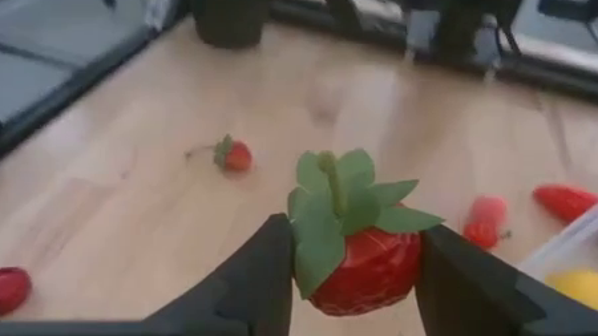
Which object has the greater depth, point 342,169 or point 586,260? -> point 586,260
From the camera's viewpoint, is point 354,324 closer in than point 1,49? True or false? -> True
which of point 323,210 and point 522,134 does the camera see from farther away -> point 522,134
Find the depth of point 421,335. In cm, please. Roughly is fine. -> 27
